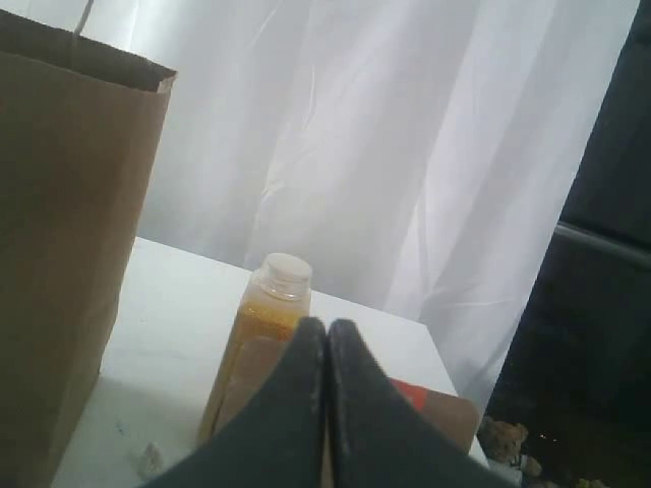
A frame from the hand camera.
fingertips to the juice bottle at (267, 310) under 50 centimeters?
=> yes
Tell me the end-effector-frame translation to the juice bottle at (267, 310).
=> left by 3.9 centimeters, then down by 11.6 centimeters, then forward by 22.0 centimeters
